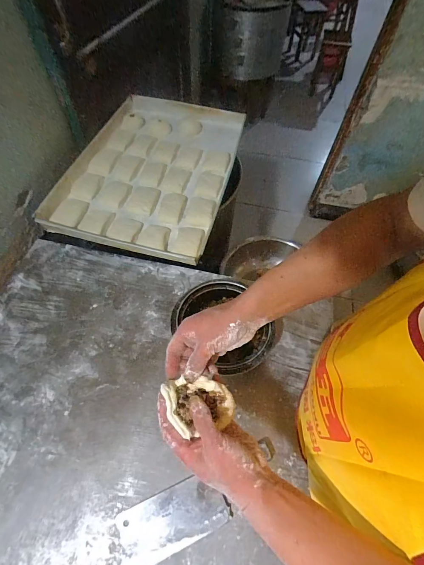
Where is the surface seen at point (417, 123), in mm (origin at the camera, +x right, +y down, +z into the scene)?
(911, -707, 1284)

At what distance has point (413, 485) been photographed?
0.728 ft

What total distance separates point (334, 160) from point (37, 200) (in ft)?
4.553

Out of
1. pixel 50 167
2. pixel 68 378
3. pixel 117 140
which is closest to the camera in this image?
pixel 68 378

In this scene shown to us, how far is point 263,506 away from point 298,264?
0.896ft

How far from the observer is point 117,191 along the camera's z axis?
2.599ft

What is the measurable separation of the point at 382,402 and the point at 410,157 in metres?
1.622

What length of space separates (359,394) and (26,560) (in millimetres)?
548

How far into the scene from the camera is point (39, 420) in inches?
20.46

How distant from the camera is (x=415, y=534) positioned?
221 millimetres

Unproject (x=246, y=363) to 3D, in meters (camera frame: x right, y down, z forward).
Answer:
(0.061, 0.143, 0.499)

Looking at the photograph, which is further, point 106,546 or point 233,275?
point 233,275

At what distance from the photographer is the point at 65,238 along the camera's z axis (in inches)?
29.95

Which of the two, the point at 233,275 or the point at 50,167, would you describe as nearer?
the point at 50,167

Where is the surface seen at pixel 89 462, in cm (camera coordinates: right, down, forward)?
(-21.5, 31.5, 49.0)

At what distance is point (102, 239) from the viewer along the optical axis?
0.681 meters

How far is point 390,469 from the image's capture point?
0.243 meters

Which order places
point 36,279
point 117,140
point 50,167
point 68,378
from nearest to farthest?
point 68,378 → point 36,279 → point 50,167 → point 117,140

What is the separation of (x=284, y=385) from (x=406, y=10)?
51.95 inches

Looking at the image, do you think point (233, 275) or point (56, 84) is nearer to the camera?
point (56, 84)

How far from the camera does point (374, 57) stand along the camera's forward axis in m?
1.122

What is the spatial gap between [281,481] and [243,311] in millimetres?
193

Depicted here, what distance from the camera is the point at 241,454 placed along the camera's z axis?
1.001 feet
